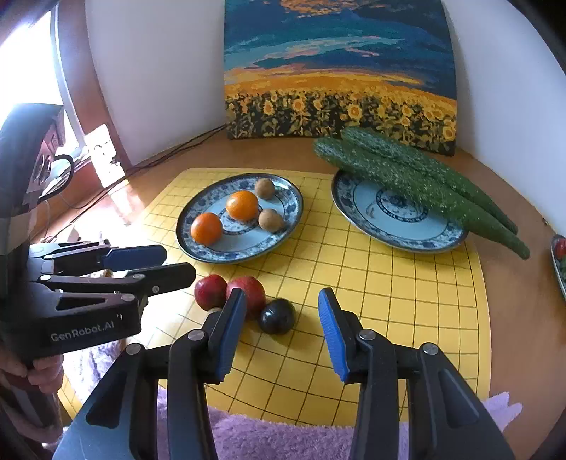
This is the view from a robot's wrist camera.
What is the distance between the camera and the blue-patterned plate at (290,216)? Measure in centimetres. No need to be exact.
23 cm
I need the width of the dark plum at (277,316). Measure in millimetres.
26 mm
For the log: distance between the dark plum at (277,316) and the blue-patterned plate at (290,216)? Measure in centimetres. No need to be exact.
12 cm
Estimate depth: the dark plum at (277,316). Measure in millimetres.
140 mm
